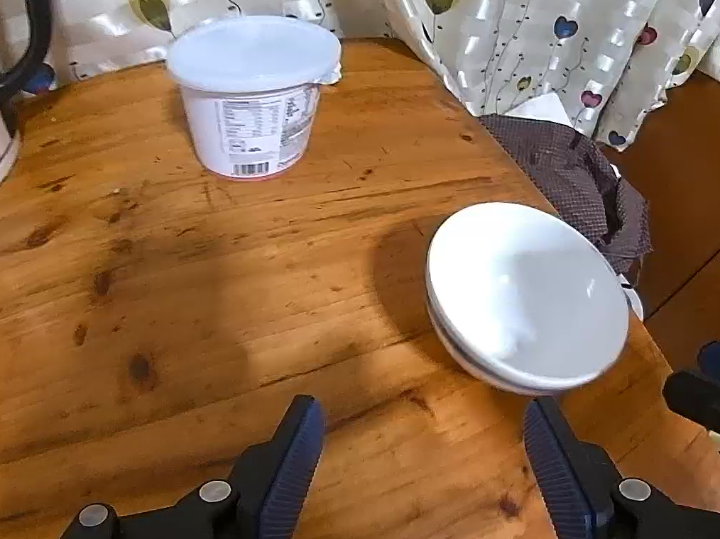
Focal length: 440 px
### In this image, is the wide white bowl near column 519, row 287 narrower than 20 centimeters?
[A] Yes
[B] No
A

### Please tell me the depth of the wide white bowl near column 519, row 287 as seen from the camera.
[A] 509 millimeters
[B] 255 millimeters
B

